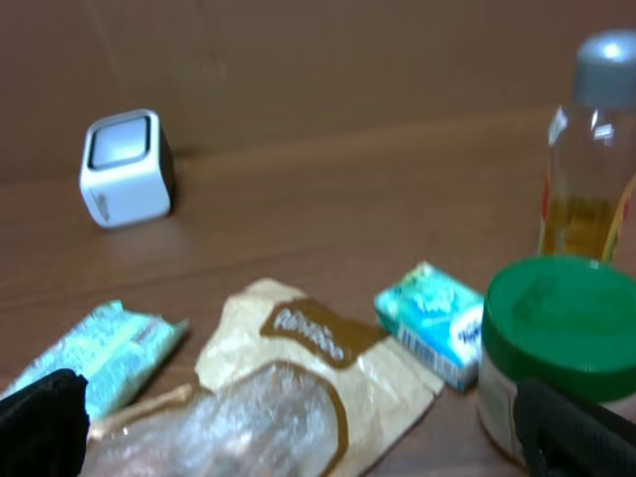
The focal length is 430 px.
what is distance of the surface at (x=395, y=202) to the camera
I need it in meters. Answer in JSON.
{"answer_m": 0.422}
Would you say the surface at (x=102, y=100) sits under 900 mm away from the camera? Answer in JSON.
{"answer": true}
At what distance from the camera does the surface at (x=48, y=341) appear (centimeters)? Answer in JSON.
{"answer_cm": 34.5}
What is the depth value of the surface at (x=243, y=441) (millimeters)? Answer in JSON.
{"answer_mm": 211}
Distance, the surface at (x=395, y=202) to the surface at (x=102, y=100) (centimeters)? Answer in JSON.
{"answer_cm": 43.9}
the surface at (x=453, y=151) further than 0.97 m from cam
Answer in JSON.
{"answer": false}
